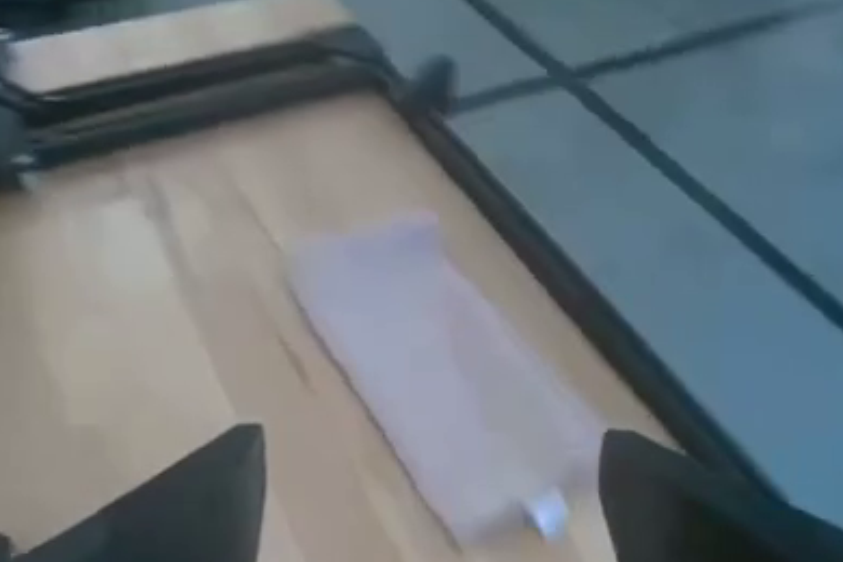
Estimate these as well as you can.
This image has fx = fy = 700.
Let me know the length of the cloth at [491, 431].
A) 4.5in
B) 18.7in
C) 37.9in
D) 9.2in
D
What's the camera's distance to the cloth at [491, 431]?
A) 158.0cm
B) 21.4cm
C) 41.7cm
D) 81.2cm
C
